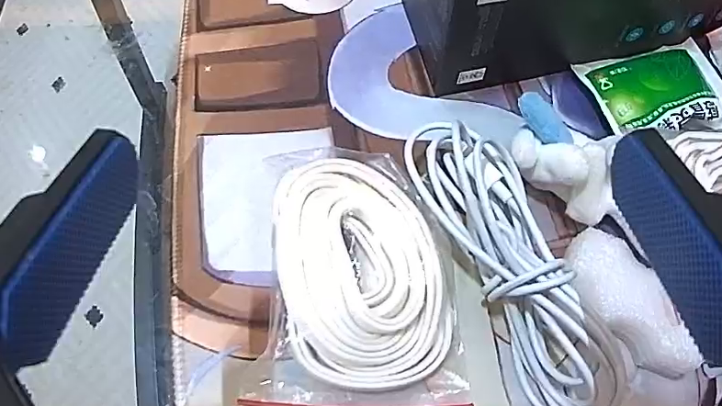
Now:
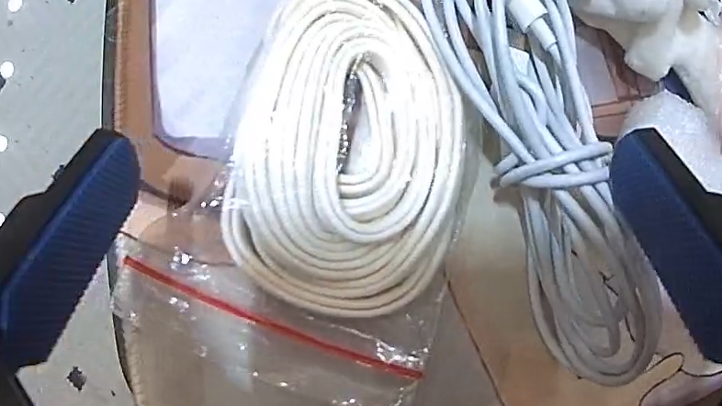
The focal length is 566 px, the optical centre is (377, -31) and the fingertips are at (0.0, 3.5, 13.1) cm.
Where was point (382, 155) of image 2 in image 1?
[385, 276]
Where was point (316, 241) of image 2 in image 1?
[347, 335]
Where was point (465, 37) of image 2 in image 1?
[445, 195]
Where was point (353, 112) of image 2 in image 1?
[354, 249]
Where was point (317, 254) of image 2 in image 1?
[350, 344]
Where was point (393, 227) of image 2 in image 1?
[406, 320]
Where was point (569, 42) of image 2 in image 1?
[522, 198]
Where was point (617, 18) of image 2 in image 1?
[553, 183]
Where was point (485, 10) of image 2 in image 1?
[460, 174]
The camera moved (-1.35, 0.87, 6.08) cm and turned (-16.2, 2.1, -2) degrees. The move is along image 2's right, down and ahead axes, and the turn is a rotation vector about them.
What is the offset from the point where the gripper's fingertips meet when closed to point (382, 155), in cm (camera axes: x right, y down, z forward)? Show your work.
In image 1: (385, 276)
Lens distortion: too large to triangulate
Depth by eye ~ 13.2 cm
Right of the camera ~ 0.1 cm
Down from the camera ~ 4.5 cm
Offset = (right, down, depth) - fingertips = (0.1, 4.5, 13.2) - (0.0, 3.5, 13.1) = (0.1, 1.0, 0.1) cm
Between the fingers? maybe
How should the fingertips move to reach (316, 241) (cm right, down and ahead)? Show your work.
In image 1: (347, 335)
Lens distortion: too large to triangulate
Depth by eye ~ 12.0 cm
Right of the camera ~ -1.4 cm
Down from the camera ~ 6.3 cm
Offset = (right, down, depth) - fingertips = (-1.4, 6.3, 12.0) - (0.0, 3.5, 13.1) = (-1.4, 2.8, -1.1) cm
Between the fingers? no
